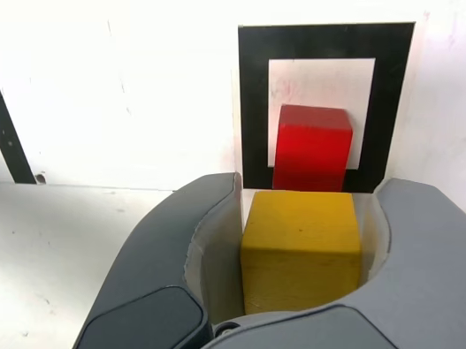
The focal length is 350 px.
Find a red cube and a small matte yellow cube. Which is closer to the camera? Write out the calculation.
Red cube: at (315, 136), depth ≈ 18.4 cm
Small matte yellow cube: at (301, 245), depth ≈ 11.7 cm
Depths: 11.7 < 18.4
Closer: small matte yellow cube
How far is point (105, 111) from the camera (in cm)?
23.7
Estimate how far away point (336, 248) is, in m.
0.114
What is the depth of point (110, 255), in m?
0.308
